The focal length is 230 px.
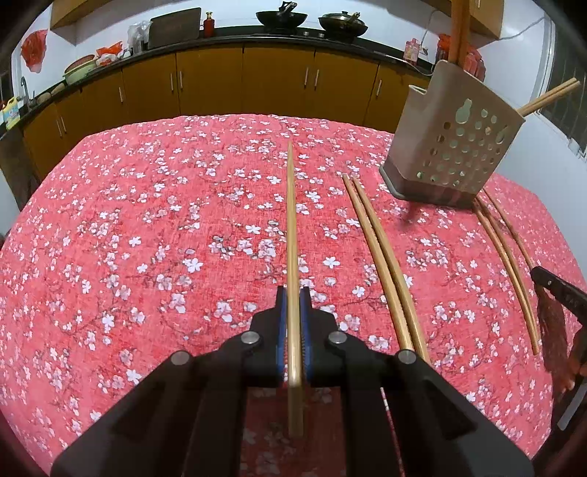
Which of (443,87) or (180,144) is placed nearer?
(443,87)

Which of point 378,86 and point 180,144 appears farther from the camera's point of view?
point 378,86

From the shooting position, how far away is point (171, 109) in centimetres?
103.5

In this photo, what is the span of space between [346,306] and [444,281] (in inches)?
3.51

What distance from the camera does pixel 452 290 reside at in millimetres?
143

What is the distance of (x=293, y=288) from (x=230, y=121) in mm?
262

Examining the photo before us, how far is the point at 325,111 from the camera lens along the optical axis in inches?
46.44

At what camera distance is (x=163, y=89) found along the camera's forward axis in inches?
36.28

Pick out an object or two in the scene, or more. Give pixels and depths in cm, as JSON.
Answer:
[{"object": "chopstick", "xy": [291, 220], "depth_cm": 16.1}, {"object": "red floral cloth", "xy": [146, 238], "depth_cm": 14.3}]

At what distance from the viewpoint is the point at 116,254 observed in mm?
131

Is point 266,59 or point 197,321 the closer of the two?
point 197,321

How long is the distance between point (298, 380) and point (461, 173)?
242 millimetres

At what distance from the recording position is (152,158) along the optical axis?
0.210 metres

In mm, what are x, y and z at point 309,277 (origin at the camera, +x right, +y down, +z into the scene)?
(10, 24, 140)

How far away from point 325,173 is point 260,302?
14.5 cm

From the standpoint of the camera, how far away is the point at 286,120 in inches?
11.41

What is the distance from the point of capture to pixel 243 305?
4.87 inches

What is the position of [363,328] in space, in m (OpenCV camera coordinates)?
(0.042, 0.053, 0.122)
